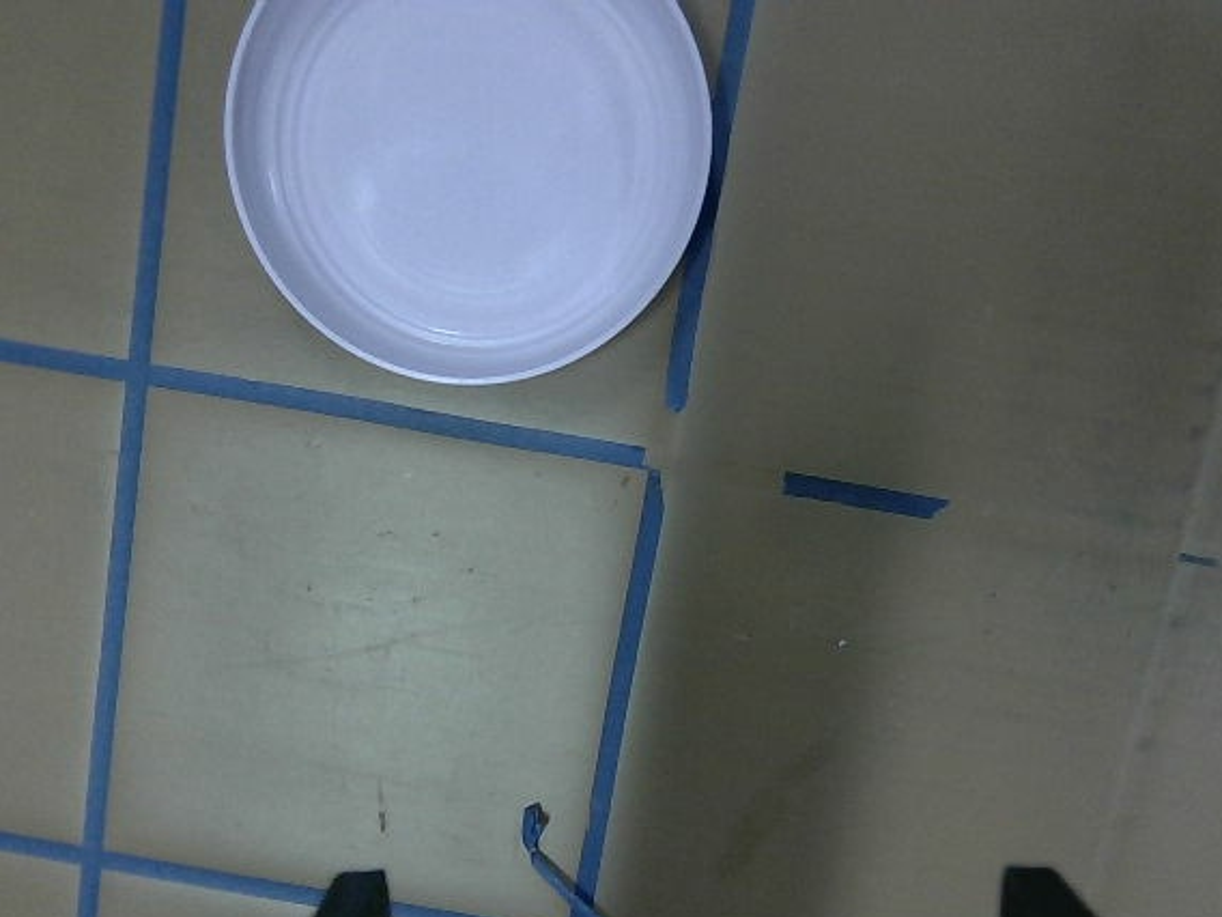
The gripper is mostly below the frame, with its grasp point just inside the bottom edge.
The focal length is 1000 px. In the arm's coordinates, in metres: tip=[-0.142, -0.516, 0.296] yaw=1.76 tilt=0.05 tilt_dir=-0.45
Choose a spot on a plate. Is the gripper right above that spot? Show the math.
Plate: pixel (472, 177)
Going straight down, the gripper lands at: (669, 551)
Gap right in the image ≈ -0.084 m
Gap up in the image ≈ 0.166 m
Image right, in the arm's axes = (cos(yaw), sin(yaw)) = (cos(1.76), sin(1.76)) = (-0.188, 0.982)
Image up, in the arm's axes = (-sin(yaw), cos(yaw)) = (-0.982, -0.188)
Move = gap right × image right + gap up × image up = -0.084 × (-0.188, 0.982) + 0.166 × (-0.982, -0.188) = (-0.147, -0.114) m
Goal = tip + move = (-0.142, -0.516) + (-0.147, -0.114) = (-0.289, -0.630) m
Distance to move = √((-0.147)² + (-0.114)²) = 0.186 m
Lined up (within 0.02 m)? 0.186 ≥ 0.02, so no
